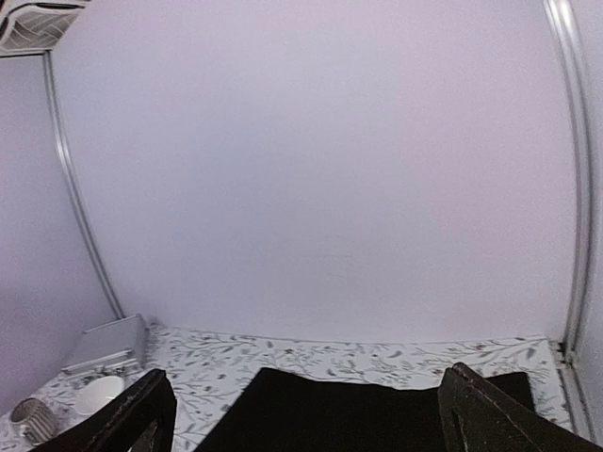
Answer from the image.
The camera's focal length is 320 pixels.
Check the photo: how much farther is pixel (83, 148) than pixel (328, 398) in cm? Just the number.
Answer:
31.2
So how far away from us is pixel (191, 40) in this picture in cm? Just the number.
Answer:
52.7
Camera-to-pixel (258, 351) range in cm? Just the number.
Answer:
64.2
Could you figure out which of pixel (123, 135) and pixel (76, 257) is farther away?
Answer:
pixel (76, 257)
